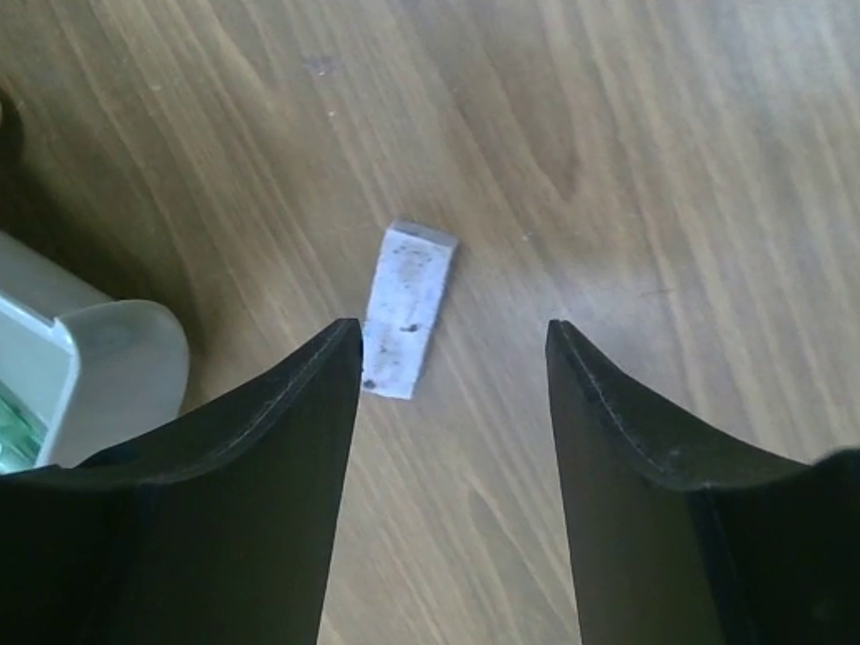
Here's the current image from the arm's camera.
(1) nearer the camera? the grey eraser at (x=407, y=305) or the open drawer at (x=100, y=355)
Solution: the open drawer
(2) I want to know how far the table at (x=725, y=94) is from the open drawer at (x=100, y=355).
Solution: around 15.6 cm
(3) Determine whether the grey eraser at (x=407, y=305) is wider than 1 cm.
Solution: yes
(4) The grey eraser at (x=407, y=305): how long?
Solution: around 5.5 cm
